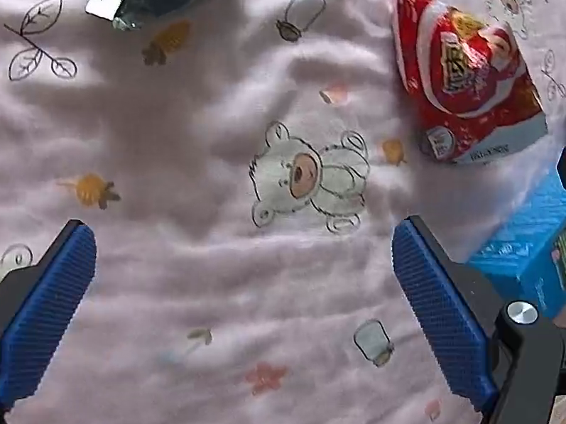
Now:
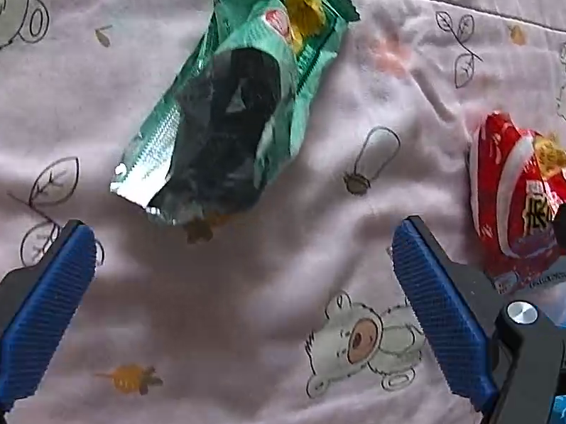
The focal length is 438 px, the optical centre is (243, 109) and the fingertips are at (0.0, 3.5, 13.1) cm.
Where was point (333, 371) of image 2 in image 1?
[277, 202]
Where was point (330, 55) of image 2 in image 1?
out of view
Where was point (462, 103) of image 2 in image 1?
out of view
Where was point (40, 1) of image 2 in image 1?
out of view
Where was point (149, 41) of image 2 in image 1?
out of view
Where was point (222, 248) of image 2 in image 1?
[173, 70]
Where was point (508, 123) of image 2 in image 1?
out of view
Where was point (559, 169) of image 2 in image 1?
[475, 32]
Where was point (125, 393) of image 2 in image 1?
[86, 205]
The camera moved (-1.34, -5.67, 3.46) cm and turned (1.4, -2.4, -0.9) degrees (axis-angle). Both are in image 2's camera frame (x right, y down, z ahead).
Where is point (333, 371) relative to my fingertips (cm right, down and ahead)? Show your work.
In image 1: (277, 202)
Lens distortion: too large to triangulate
Depth ≈ 14.2 cm
Right of the camera ≈ 3.4 cm
Down from the camera ≈ 9.9 cm
From the fingertips = (right, down, depth) - fingertips = (3.4, 9.9, 14.2) - (0.0, 3.5, 13.1) = (3.4, 6.4, 1.1) cm
Between the fingers? no
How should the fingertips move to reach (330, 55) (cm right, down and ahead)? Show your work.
In image 1: out of view, so can't triangulate
Depth ≈ 15.5 cm
Right of the camera = (x - centre x) · depth / focal length = (330 - 243) · 15.5 / 438 = 3.1 cm
Down from the camera = (y - centre y) · depth / focal length = (55 - 109) · 15.5 / 438 = -1.9 cm
From the fingertips = (right, down, depth) - fingertips = (3.1, -1.9, 15.5) - (0.0, 3.5, 13.1) = (3.1, -5.4, 2.4) cm
Between the fingers? no
